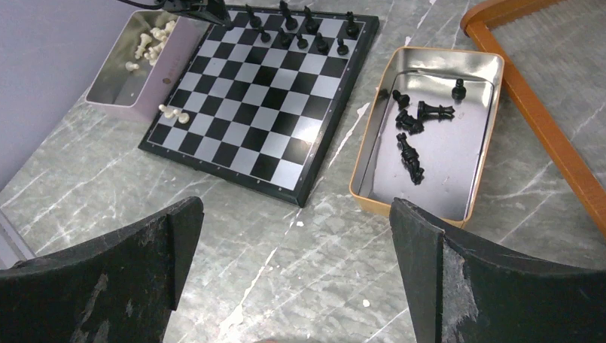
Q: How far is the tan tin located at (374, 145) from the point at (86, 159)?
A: The straight-line distance between the tan tin located at (374, 145) and the point at (86, 159) is 47.1cm.
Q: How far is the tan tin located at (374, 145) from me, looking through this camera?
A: The photo places the tan tin located at (374, 145) at a depth of 38.8cm.
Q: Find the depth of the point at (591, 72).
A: The point at (591, 72) is at a depth of 34.6cm.
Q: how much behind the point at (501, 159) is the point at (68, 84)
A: Relative to the camera, the point at (68, 84) is deeper than the point at (501, 159) by 26.1cm.
